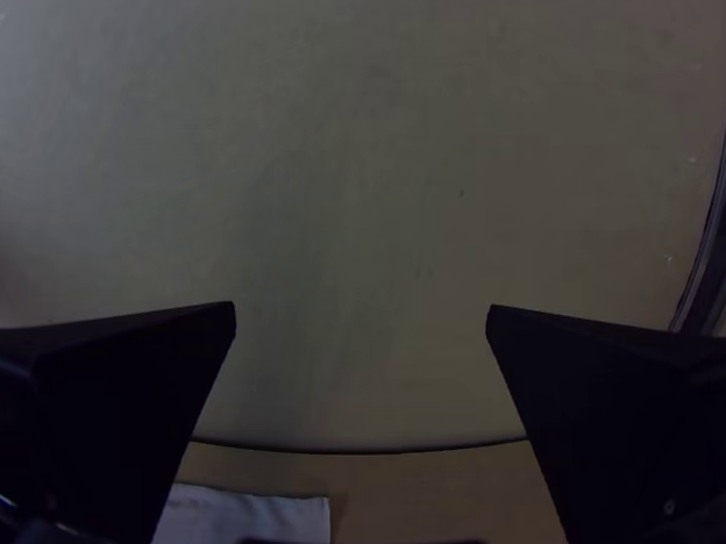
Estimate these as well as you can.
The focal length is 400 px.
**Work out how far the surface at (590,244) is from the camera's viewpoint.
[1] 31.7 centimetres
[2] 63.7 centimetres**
[1]

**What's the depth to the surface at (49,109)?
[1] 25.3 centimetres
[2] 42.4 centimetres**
[1]

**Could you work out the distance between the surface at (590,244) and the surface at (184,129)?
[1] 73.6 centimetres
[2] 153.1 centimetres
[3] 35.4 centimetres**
[3]

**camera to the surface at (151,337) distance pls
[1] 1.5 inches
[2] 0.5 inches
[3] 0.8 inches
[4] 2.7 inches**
[4]

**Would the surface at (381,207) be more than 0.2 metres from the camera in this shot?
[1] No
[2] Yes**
[2]

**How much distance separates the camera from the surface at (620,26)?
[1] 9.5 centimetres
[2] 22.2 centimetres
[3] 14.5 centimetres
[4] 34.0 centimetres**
[2]

